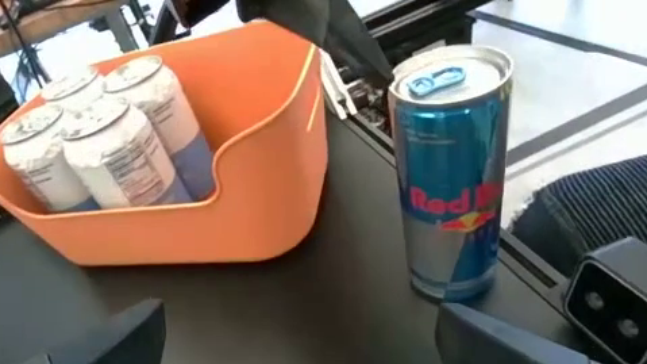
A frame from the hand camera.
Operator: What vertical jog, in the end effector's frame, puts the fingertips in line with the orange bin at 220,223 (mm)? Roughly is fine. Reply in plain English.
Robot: The TCP, moving up or down in gripper coordinates to center on the orange bin at 220,223, needs to go 32 mm down.
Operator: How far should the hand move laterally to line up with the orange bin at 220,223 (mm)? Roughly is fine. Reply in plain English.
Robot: With respect to the gripper tips, the lateral displacement of the orange bin at 220,223 is 40 mm left.
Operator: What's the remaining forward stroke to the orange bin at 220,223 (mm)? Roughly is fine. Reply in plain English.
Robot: Only counting the approach direction, the orange bin at 220,223 is forward of the fingertip plane by 191 mm.
